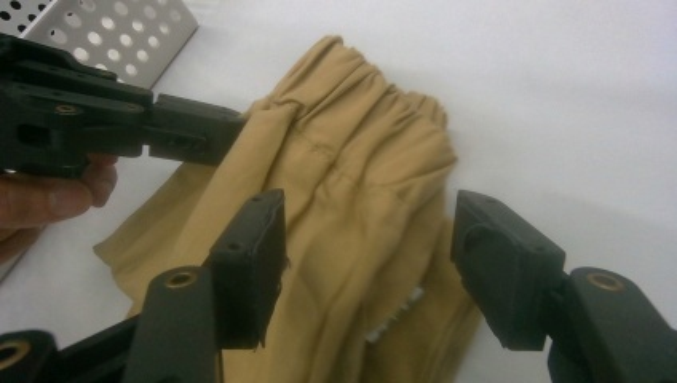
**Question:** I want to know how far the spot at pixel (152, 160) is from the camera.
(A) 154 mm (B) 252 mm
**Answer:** B

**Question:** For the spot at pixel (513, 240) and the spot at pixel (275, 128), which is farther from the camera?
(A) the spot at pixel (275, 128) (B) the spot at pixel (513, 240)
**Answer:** A

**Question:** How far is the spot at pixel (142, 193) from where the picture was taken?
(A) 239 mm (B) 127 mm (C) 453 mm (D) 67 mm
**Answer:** A

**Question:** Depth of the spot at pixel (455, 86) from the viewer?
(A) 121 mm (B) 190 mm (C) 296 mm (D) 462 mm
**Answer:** B

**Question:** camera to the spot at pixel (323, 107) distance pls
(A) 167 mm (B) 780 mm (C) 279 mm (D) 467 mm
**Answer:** A

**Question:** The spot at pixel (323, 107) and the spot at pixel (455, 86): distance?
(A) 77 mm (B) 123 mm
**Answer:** A

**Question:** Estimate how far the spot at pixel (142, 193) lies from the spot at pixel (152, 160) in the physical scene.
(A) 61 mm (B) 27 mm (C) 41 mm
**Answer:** B

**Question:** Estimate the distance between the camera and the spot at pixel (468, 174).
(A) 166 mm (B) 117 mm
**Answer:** A

